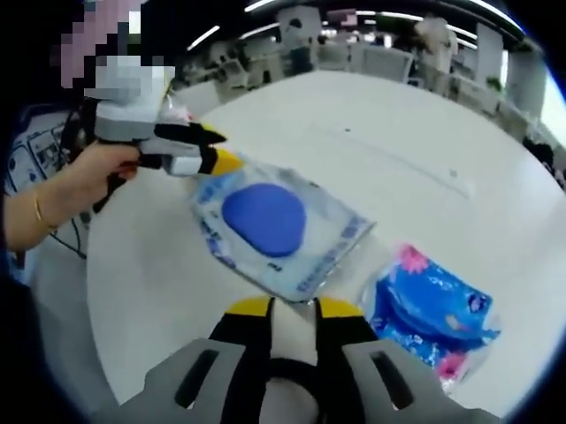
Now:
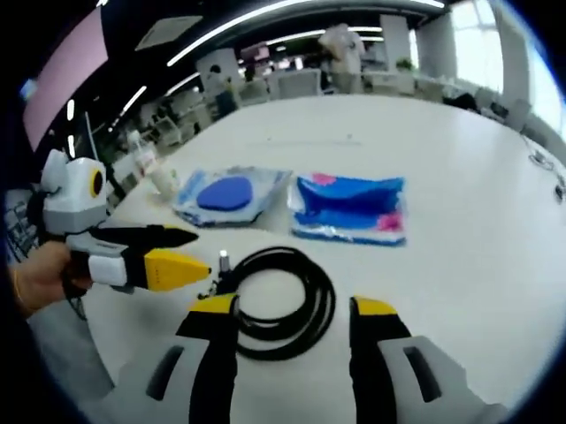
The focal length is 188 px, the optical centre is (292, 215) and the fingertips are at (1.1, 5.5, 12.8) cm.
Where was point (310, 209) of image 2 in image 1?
[378, 315]
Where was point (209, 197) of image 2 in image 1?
[241, 209]
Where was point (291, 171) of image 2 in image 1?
[372, 224]
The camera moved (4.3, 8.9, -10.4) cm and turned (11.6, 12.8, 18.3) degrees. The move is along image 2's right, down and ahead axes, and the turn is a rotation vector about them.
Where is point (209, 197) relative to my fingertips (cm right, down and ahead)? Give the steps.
In image 1: (241, 209)
Lens distortion: small
Corrected for the turn = (241, 209) rotated by (-11.6, -12.8, -18.3) degrees = (198, 274)
Disparity in y = 274 − 197 = 77 px
Pixels from centre = 274 − 215 = 59 px
Depth = (focal length × move down − pixels from centre × move ahead) ÷ disparity = (188 × 8.9 − 59 × (-10.4)) ÷ 77 = (1673.2 − (-613.6)) ÷ 77 = 2286.8 ÷ 77 = 29.7 cm
Right of the camera ≈ -14.1 cm
Down from the camera ≈ -3.1 cm
Offset = (right, down, depth) − fingertips = (-14.1, -3.1, 29.7) − (1.1, 5.5, 12.8) = (-15.2, -8.6, 16.9) cm
Between the fingers? no
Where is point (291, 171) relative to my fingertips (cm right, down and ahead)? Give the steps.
In image 1: (372, 224)
Lens distortion: small
Corrected for the turn = (372, 224) rotated by (-11.6, -12.8, -18.3) degrees = (332, 242)
Disparity in y = 242 − 171 = 71 px
Pixels from centre = 242 − 215 = 27 px
Depth = (focal length × move down − pixels from centre × move ahead) ÷ disparity = (188 × 8.9 − 27 × (-10.4)) ÷ 71 = (1673.2 − (-280.8)) ÷ 71 = 1954 ÷ 71 = 27.5 cm
Right of the camera = (x − centre x) × depth ÷ focal length = (291 − 292) × 27.5 ÷ 188 = -0.1 cm
Down from the camera = (y − centre y) × depth ÷ focal length = (171 − 215) × 27.5 ÷ 188 = -6.4 cm
Offset = (right, down, depth) − fingertips = (-0.1, -6.4, 27.5) − (1.1, 5.5, 12.8) = (-1.2, -11.9, 14.7) cm
Between the fingers? no
